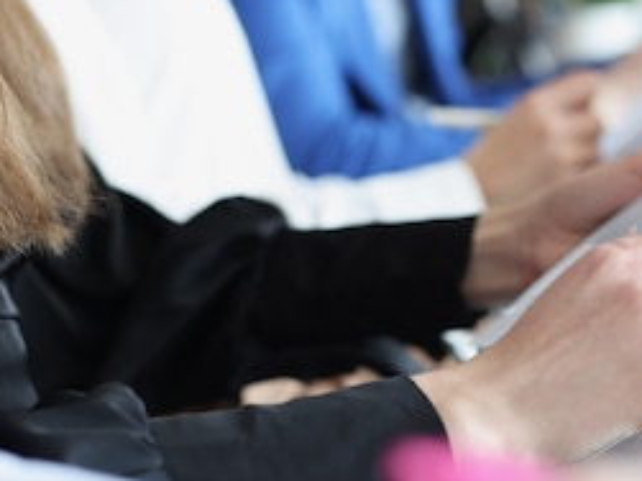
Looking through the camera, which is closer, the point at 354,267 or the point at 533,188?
the point at 354,267

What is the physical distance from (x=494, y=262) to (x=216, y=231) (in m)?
0.19

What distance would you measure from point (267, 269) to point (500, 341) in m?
0.42

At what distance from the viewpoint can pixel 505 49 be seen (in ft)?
10.1

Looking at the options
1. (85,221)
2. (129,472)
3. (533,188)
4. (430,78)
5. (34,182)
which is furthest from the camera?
(430,78)

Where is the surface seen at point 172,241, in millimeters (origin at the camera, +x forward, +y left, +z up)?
(1335, 102, -1)

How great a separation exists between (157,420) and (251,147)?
0.70m

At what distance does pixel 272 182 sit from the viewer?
63.4 inches

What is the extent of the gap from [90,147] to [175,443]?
0.49m

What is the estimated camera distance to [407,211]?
1620 millimetres

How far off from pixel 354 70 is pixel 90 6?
0.88 meters

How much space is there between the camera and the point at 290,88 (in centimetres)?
210

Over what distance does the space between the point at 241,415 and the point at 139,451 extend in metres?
0.06

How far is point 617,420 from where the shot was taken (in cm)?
90

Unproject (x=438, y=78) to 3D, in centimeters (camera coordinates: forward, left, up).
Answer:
(275, -17, 23)

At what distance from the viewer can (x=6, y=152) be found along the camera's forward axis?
1.05 meters

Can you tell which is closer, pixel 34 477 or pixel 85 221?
pixel 34 477

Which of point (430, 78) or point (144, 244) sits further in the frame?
point (430, 78)

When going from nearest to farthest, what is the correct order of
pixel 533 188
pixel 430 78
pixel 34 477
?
pixel 34 477 → pixel 533 188 → pixel 430 78

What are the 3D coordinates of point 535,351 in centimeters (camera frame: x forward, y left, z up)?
(92, -10, -5)

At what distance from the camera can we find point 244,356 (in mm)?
1337

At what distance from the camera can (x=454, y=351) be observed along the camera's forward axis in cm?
134

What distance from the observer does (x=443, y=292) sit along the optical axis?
51.9 inches
